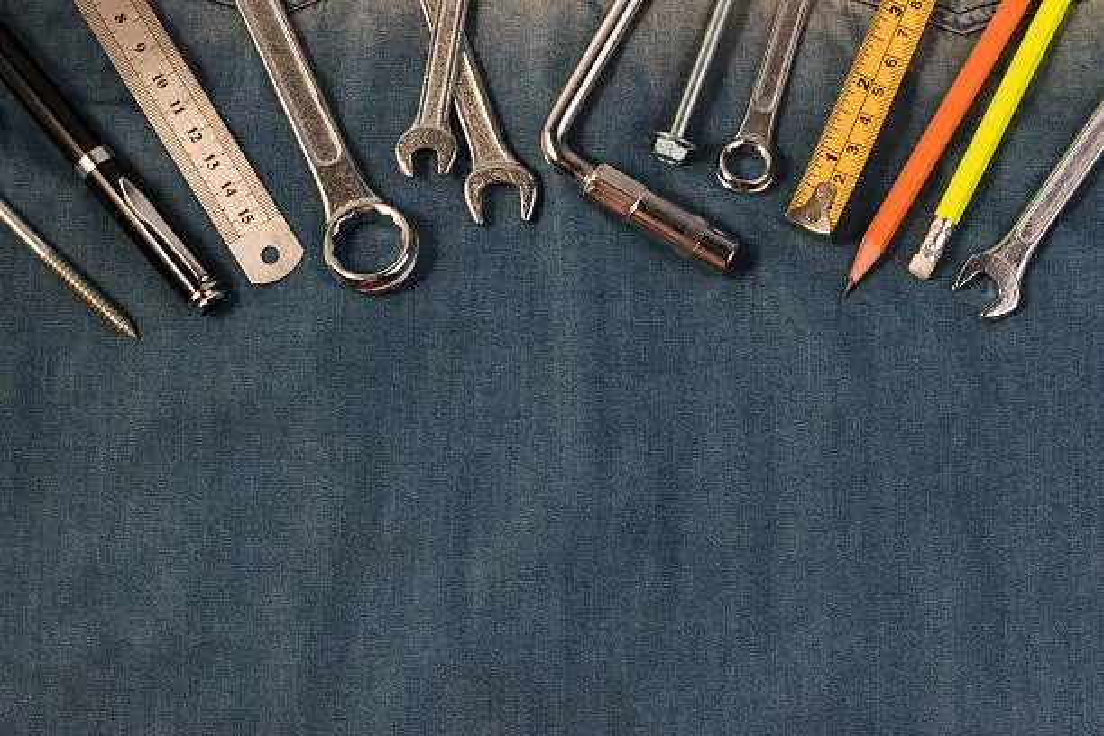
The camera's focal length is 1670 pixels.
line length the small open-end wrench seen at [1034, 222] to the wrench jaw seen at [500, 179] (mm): 161
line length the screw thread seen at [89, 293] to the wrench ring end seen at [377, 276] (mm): 85
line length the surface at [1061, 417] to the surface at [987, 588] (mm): 56
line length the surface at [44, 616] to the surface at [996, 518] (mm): 277
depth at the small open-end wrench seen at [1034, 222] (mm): 502
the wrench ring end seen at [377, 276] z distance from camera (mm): 494
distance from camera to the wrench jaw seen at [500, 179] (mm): 505
